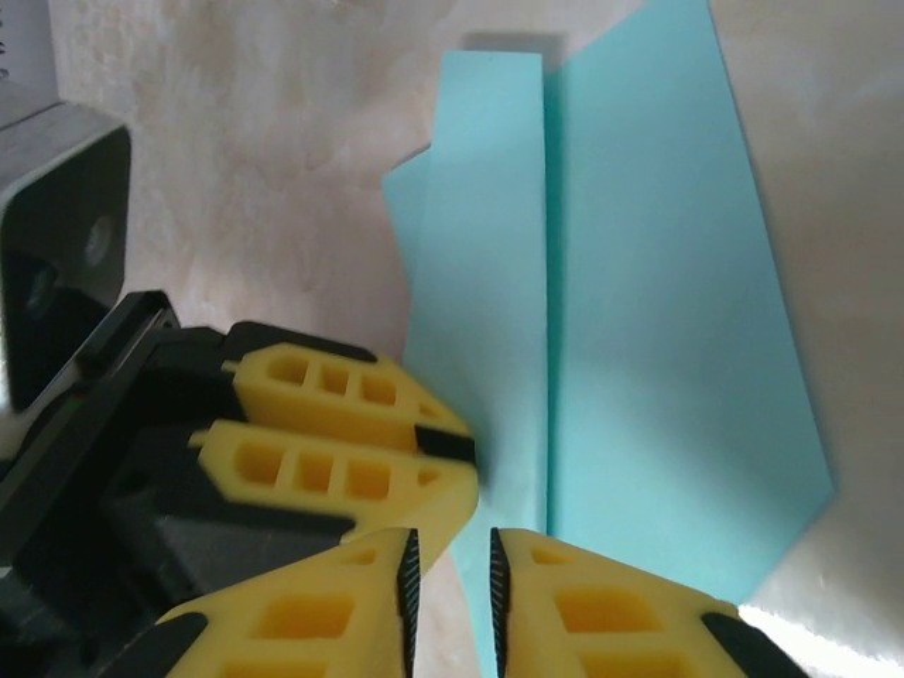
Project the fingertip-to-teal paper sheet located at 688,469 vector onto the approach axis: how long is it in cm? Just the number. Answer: 1.7
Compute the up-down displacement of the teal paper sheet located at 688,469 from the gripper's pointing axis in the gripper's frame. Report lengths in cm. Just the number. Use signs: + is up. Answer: 0.4
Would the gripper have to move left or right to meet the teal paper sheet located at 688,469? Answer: right
